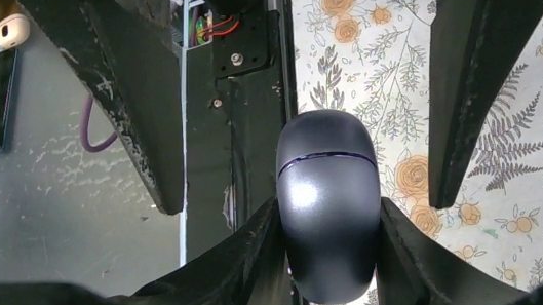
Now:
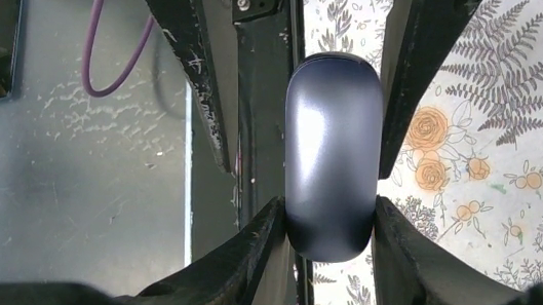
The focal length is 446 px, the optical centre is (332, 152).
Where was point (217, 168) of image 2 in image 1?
[212, 220]
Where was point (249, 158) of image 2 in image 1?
[245, 208]
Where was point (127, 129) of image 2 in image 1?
[121, 182]
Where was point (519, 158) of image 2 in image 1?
[509, 203]
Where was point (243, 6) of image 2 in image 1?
[237, 61]
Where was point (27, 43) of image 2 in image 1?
[19, 98]
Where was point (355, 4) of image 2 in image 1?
[345, 58]
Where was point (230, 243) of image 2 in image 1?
on the gripper
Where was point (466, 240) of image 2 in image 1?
hidden
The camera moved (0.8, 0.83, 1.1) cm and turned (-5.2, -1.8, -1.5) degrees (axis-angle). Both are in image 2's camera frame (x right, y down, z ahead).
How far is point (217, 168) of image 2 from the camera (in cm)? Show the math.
In image 1: (212, 220)
Lens distortion: small
Corrected for the turn = (212, 220) rotated by (5.2, 1.8, 1.5) degrees = (227, 176)
Disparity in x = 227 − 217 = 10 px
Pixels from centre = 227 − 332 = -105 px
Depth = (focal length × move right − pixels from centre × move ahead) ÷ disparity = (446 × 0.8 − (-105) × 1.1) ÷ 10 = (356.8 − (-115.5)) ÷ 10 = 472.3 ÷ 10 = 47.2 cm
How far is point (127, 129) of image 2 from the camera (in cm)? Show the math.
In image 1: (121, 182)
Lens distortion: small
Corrected for the turn = (121, 182) rotated by (5.2, 1.8, 1.5) degrees = (138, 136)
Disparity in x = 138 − 127 = 11 px
Pixels from centre = 138 − 332 = -194 px
Depth = (focal length × move right − pixels from centre × move ahead) ÷ disparity = (446 × 0.8 − (-194) × 1.1) ÷ 11 = (356.8 − (-213.4)) ÷ 11 = 570.2 ÷ 11 = 51.8 cm
